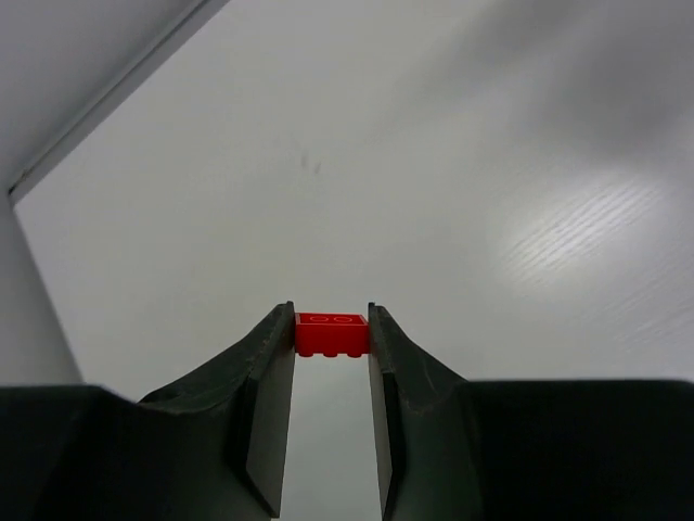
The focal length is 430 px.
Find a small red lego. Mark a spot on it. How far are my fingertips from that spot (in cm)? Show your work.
Where the fingertips would meet: at (331, 314), depth ≈ 14.9 cm
Small red lego: at (323, 333), depth ≈ 13.5 cm
Forward = object depth − fingertip depth = 13.5 − 14.9 = -1.4 cm
Right of the fingertips ≈ -0.2 cm
Down from the fingertips ≈ 0.5 cm
Distance = √(forward² + right² + down²) = √((-1.4)² + (-0.2)² + 0.5²) = 1.5 cm
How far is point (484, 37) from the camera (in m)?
0.373
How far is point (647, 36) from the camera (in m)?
0.332
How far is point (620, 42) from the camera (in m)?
0.337
